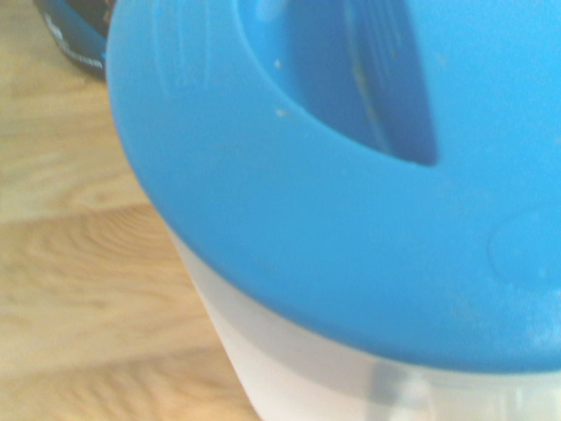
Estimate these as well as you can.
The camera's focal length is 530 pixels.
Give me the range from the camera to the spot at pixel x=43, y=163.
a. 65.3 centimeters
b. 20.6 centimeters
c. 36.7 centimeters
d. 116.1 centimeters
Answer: c
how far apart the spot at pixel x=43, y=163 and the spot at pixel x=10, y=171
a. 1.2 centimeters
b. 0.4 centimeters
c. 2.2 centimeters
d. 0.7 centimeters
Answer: c
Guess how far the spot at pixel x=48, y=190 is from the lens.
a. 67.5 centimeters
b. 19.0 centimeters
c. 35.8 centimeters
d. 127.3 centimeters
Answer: c
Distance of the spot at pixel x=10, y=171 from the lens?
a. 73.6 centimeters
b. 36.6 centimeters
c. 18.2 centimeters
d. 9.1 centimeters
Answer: b
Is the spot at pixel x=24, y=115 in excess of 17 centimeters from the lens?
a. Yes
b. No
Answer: a
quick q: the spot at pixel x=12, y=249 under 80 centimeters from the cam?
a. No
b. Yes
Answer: b
